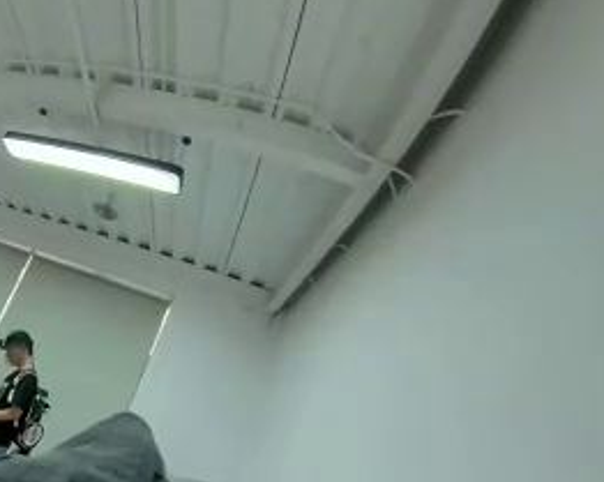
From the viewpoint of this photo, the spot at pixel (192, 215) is 101.8 inches away.
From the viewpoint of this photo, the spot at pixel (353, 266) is 83.1 inches away.
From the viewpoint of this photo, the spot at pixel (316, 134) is 71.7 inches away.
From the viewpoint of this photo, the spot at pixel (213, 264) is 123.6 inches away.
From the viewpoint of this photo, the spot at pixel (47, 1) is 49.5 inches away.
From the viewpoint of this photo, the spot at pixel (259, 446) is 94.0 inches away.
